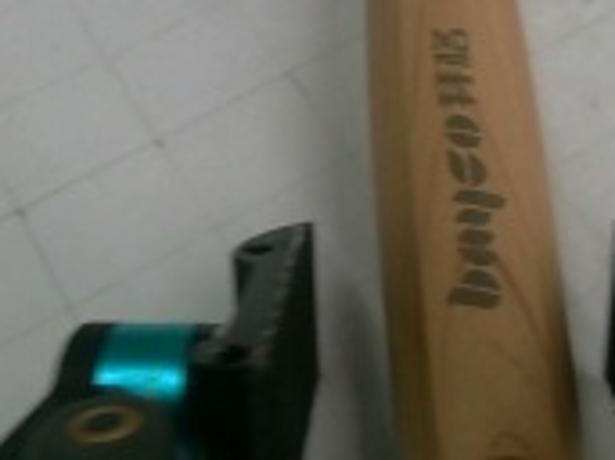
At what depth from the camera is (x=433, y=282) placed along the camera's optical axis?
0.305ft

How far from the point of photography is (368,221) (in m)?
0.12

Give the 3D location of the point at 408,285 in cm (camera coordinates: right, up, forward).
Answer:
(1.2, -0.7, 9.1)

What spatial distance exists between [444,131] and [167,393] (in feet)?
0.16

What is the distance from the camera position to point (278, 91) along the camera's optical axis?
132 millimetres

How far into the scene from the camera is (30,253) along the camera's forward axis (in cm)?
12.2

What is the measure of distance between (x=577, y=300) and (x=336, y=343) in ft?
0.12

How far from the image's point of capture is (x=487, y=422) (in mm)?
86

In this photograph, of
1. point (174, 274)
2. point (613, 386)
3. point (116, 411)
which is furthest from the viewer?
point (174, 274)

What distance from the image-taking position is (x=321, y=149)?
12.7 cm

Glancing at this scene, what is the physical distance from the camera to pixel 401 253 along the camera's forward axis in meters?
0.09

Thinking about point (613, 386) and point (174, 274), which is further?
point (174, 274)

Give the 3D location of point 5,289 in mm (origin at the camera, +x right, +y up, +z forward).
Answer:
(-44, -9, 119)

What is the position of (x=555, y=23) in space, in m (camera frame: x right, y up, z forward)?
(0.044, 0.036, 0.135)

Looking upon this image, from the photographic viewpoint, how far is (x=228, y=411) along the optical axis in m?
0.07

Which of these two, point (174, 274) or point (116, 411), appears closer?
point (116, 411)

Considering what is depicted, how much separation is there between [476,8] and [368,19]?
0.01 meters

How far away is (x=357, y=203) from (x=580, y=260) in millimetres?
35

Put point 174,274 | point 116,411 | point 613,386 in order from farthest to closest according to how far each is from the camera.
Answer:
point 174,274 > point 613,386 > point 116,411

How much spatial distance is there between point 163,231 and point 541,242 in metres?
0.06

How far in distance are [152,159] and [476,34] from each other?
0.179 feet

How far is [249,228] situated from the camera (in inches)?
4.75
